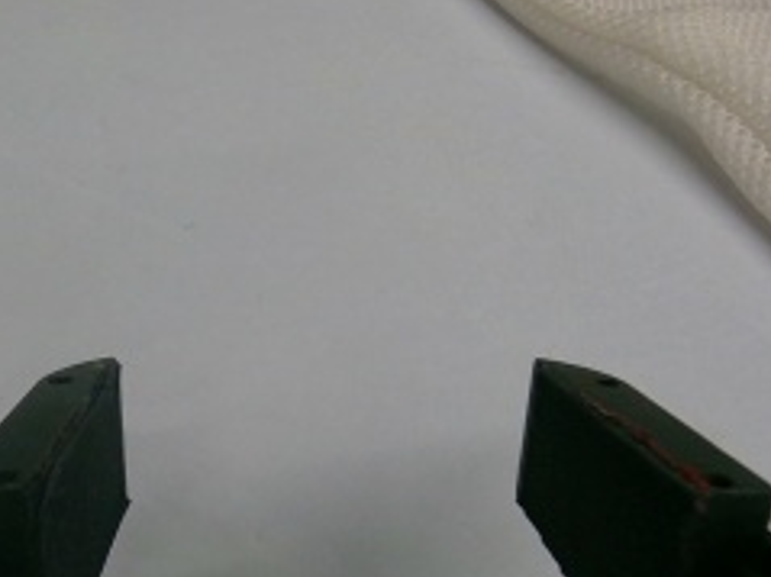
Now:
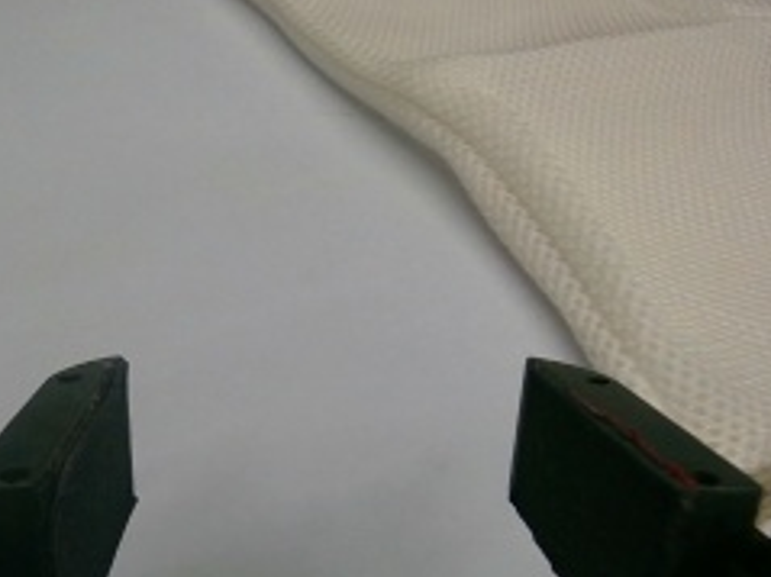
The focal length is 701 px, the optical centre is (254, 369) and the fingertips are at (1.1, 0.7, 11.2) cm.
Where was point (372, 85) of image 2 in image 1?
[594, 37]
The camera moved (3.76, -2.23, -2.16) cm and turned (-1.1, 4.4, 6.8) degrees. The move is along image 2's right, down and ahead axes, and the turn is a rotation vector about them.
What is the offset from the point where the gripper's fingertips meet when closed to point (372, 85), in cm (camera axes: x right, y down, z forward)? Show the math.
Match in image 1: (594, 37)
Lens distortion: small
With the camera's turn undone = (594, 37) rotated by (1.1, -4.4, -6.8) degrees = (492, -3)
Disparity in x = 492 - 372 = 120 px
Pixels from centre = 492 - 254 = 238 px
Depth = (focal length * move right - pixels from centre * move ahead) / disparity = (701 * 3.76 - 238 * (-2.16)) / 120 = (2635.76 - (-514.08)) / 120 = 3149.84 / 120 = 26.2 cm
Right of the camera = (x - centre x) * depth / focal length = (372 - 254) * 26.2 / 701 = 4.4 cm
Down from the camera = (y - centre y) * depth / focal length = (85 - 369) * 26.2 / 701 = -10.6 cm
Offset = (right, down, depth) - fingertips = (4.4, -10.6, 26.2) - (1.1, 0.7, 11.2) = (3.3, -11.3, 15.0) cm
Between the fingers? no
